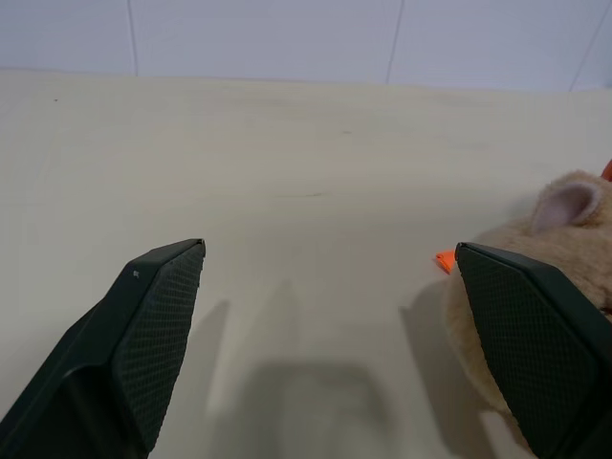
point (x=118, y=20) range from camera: 451mm
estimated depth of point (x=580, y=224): 121mm
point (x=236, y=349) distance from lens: 155mm
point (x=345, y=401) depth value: 141mm
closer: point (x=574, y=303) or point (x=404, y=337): point (x=574, y=303)
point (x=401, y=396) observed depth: 144mm
